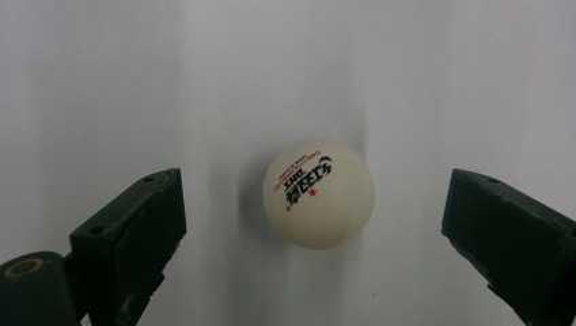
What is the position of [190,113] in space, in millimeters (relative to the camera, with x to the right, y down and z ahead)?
(-40, -21, 122)

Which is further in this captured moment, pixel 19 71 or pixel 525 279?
pixel 19 71

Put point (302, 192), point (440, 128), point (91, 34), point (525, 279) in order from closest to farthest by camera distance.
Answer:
point (525, 279) < point (302, 192) < point (91, 34) < point (440, 128)

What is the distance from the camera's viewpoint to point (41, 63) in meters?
0.113

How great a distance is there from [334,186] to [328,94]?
52mm

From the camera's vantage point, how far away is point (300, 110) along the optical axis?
12.8 cm

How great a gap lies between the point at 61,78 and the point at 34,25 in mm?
21

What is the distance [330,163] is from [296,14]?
0.226ft

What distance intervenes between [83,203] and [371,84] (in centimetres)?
13.2

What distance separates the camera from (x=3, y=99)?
0.113 m

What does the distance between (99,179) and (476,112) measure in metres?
0.170

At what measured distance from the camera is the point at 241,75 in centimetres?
12.3

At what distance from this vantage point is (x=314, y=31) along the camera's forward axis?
0.407ft

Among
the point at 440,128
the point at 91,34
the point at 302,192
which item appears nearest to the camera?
the point at 302,192

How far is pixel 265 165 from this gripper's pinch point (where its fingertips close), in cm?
2.6

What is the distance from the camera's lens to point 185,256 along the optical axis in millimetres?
129

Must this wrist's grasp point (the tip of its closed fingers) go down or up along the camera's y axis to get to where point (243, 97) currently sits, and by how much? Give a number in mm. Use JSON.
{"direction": "up", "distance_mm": 35}

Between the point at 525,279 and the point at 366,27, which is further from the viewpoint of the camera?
the point at 366,27

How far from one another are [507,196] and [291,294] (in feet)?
0.329

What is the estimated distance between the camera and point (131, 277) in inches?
2.47

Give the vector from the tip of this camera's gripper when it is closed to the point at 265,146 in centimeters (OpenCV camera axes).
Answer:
(-1.9, -1.5, 1.4)

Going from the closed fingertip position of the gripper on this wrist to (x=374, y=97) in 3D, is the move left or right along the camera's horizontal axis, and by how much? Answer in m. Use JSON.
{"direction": "right", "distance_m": 0.029}

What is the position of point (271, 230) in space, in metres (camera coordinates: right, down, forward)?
(-0.008, 0.030, 0.133)

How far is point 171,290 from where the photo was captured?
0.428 ft

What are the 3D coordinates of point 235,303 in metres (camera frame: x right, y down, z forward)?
(-0.024, 0.065, 0.135)

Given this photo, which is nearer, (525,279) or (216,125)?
(525,279)

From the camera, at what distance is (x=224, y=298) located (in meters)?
0.134
